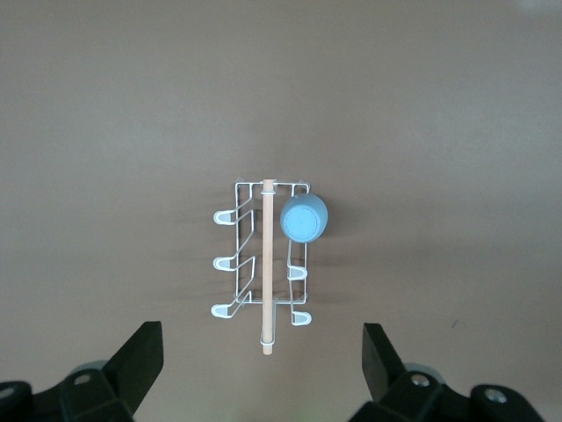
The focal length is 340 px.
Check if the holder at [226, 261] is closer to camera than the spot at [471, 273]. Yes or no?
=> yes
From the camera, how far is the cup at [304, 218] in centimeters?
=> 47.1 centimetres
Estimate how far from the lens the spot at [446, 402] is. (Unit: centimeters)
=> 10.0 centimetres
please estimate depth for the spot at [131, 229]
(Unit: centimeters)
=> 63.7 centimetres
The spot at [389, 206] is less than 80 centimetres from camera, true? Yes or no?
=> yes
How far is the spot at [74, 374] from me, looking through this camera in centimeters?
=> 11.8 centimetres
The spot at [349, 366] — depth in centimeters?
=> 67.7 centimetres
